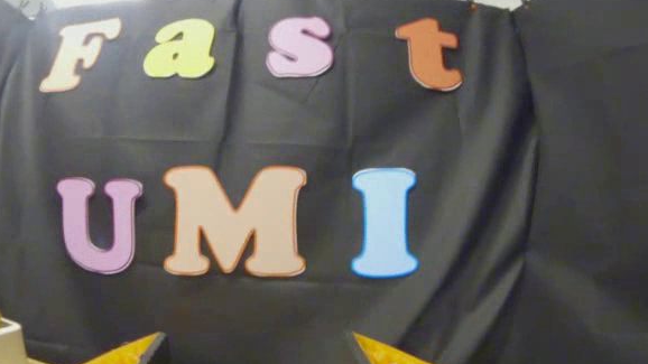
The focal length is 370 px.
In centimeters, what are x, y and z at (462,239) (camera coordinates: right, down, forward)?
(32.7, 14.8, 81.0)

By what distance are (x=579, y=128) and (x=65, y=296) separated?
151.3cm

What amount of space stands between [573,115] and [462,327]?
26.58 inches

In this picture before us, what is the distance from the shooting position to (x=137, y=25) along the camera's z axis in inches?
40.16

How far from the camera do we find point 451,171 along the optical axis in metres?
0.881

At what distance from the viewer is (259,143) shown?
0.895 m

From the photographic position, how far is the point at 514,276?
83.2 cm

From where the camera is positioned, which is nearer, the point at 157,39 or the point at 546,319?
the point at 546,319

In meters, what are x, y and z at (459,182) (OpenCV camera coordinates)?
(0.335, -0.002, 0.867)

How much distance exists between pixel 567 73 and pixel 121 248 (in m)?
1.331

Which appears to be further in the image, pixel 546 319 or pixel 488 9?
pixel 488 9

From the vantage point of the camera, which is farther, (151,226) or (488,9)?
(488,9)

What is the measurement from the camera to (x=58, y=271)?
84.3cm

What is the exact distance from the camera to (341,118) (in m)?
0.914

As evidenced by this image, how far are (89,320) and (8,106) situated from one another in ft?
3.077

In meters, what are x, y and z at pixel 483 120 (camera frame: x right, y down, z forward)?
(0.431, -0.189, 0.909)

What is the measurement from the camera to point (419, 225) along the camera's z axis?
0.841m

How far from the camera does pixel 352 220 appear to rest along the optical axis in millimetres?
858

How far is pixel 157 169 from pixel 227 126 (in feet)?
0.737

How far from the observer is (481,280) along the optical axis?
0.812 m

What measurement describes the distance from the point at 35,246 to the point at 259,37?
1005 millimetres
